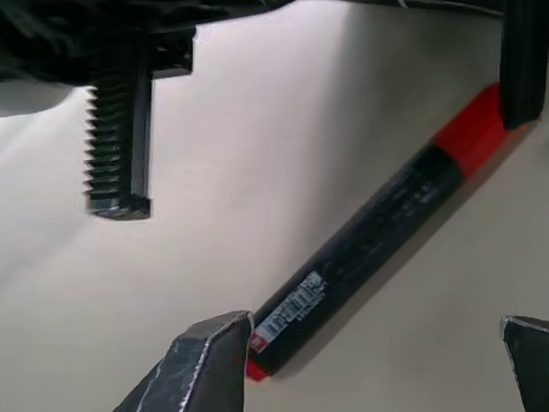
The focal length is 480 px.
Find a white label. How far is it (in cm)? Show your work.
Pixel: (303, 299)
Endpoints: (253, 348), (323, 278)
Apparent size = √((323 - 253)² + (348 - 278)²) = 99 px
Actual size ≈ 3.1 cm
Distance = focal length · actual size / apparent size = 480 · 3.1 / 99 = 15.0 cm
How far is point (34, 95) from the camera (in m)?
0.12
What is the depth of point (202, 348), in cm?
7.5
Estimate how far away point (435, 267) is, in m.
0.15
